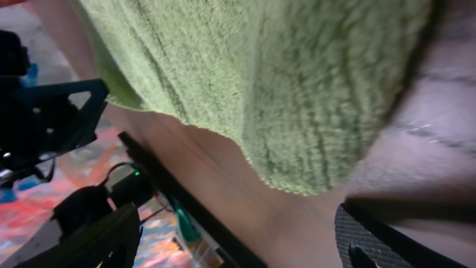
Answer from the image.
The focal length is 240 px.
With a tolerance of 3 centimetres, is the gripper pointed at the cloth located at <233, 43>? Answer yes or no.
No.
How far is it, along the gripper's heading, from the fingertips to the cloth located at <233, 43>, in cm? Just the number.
2.1
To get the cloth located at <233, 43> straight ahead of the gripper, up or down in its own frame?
up
